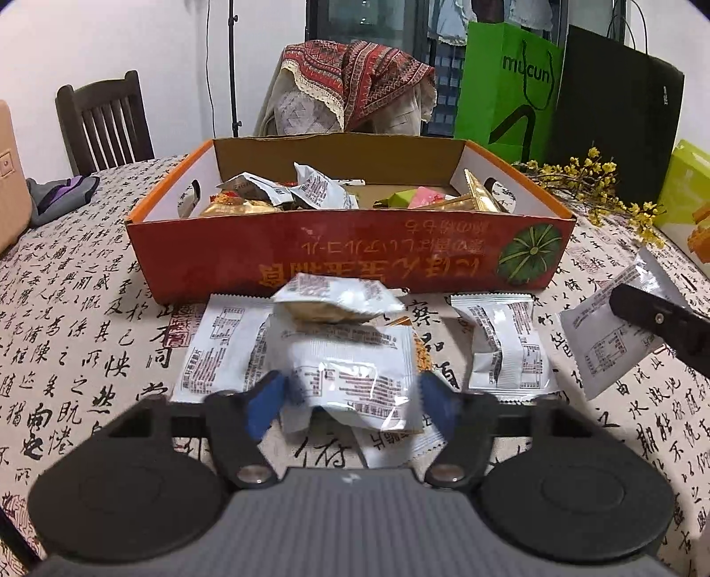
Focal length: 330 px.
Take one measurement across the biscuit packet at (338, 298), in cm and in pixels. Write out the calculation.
Actual span ≈ 2.3 cm
Edges: (336, 322), (341, 277)
Span in the image = √((341 − 336)² + (322 − 277)²) = 45 px
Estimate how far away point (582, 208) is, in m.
0.422
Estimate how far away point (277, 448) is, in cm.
14.8
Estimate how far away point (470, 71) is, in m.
0.453
